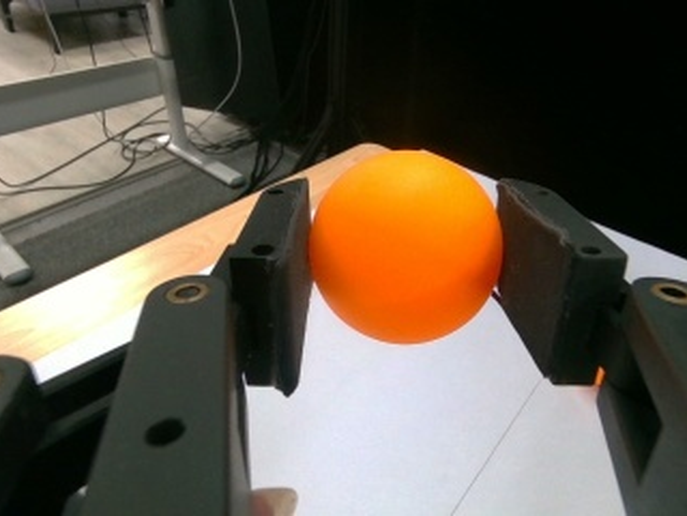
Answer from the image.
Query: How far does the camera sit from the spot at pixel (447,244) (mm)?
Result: about 93 mm
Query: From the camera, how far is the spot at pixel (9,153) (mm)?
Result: about 2017 mm
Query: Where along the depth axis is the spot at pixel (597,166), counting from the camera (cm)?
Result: about 112.8 cm
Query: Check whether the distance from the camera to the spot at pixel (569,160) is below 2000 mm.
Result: yes
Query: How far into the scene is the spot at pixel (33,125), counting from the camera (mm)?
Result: about 1564 mm
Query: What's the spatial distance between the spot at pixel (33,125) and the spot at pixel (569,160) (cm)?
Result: about 164.9 cm
